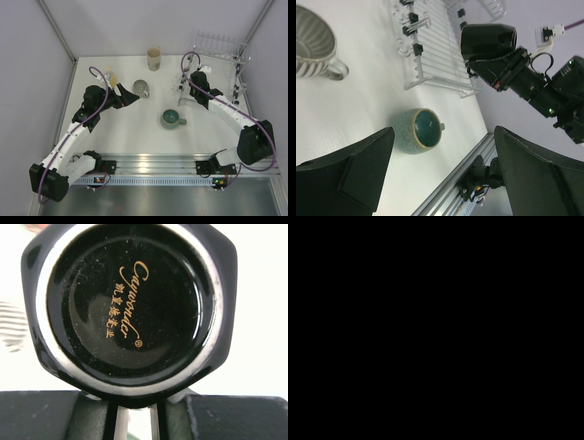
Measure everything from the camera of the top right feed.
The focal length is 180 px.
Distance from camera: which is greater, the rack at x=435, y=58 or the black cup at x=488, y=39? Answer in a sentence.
For the rack at x=435, y=58 versus the black cup at x=488, y=39, the deeper object is the rack.
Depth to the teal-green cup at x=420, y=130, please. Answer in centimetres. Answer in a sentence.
Looking through the camera, the teal-green cup at x=420, y=130 is about 44.1 centimetres away.
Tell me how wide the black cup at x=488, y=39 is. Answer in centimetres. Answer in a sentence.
A grasp on the black cup at x=488, y=39 requires a jaw opening of about 7.3 centimetres.
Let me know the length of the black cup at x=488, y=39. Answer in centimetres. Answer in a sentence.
Judging from the image, the black cup at x=488, y=39 is about 11.6 centimetres long.
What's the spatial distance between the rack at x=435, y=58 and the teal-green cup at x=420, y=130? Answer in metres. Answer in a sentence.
Going straight from the rack at x=435, y=58 to the teal-green cup at x=420, y=130 covers 0.301 metres.
